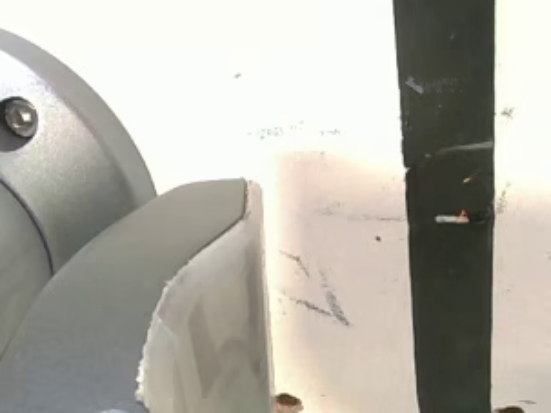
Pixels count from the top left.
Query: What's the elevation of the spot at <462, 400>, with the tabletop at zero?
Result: 0.000 m.
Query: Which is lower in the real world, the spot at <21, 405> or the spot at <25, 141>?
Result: The spot at <25, 141>.
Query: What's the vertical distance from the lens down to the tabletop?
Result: 0.153 m.
